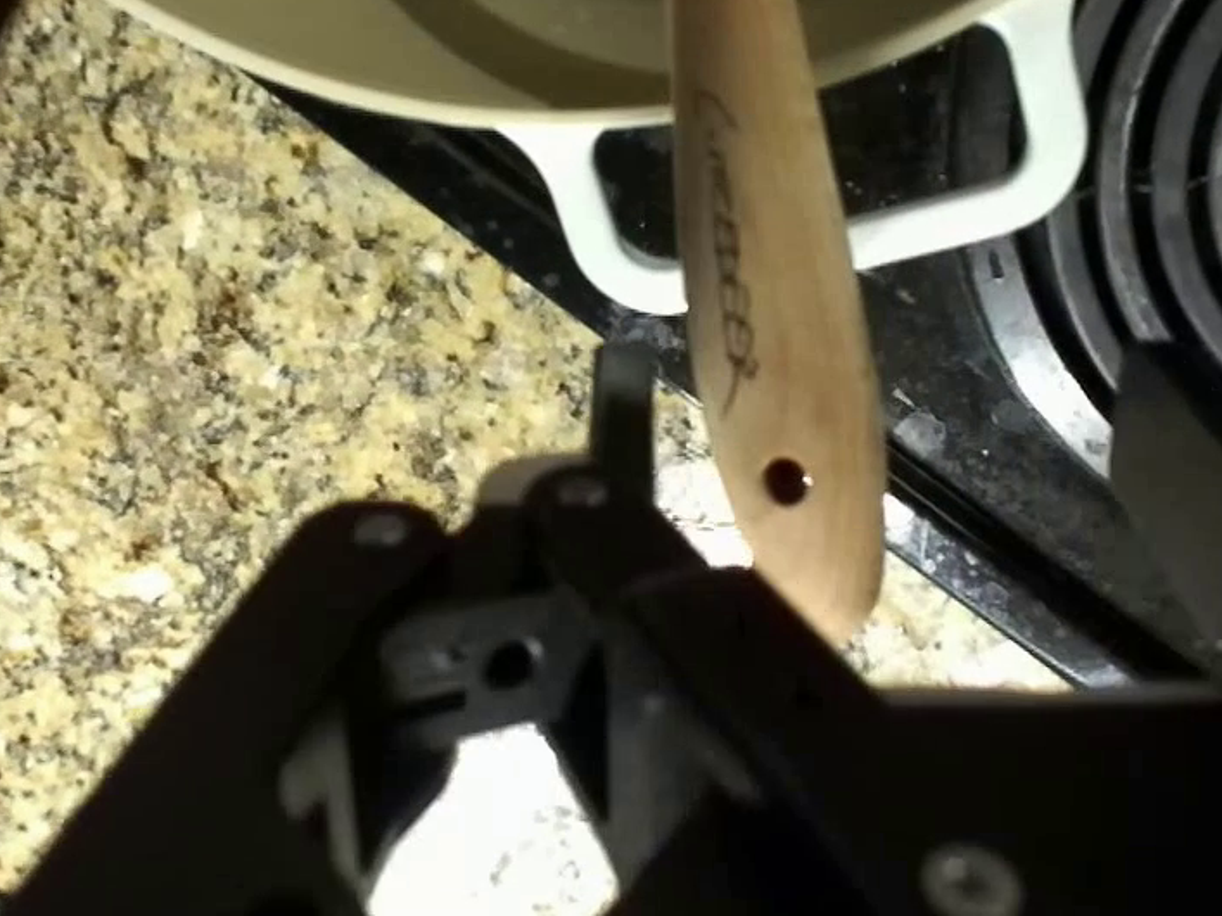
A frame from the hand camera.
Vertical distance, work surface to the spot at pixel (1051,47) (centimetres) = 17.0
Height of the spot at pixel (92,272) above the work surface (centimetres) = 0.0
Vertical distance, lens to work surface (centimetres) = 35.2
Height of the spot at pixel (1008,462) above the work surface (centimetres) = 5.5
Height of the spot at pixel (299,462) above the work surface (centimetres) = 0.0
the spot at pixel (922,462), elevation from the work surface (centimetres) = 5.4
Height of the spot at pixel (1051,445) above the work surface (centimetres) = 5.4
